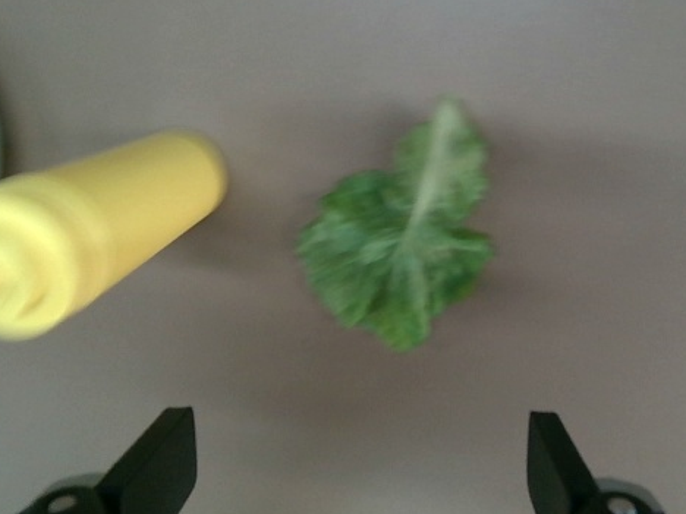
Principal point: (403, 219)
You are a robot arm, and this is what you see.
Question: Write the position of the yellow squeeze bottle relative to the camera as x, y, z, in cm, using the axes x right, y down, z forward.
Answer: (-14.2, 1.1, 21.7)

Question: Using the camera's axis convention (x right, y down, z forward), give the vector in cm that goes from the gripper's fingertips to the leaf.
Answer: (0.2, -3.8, 19.0)

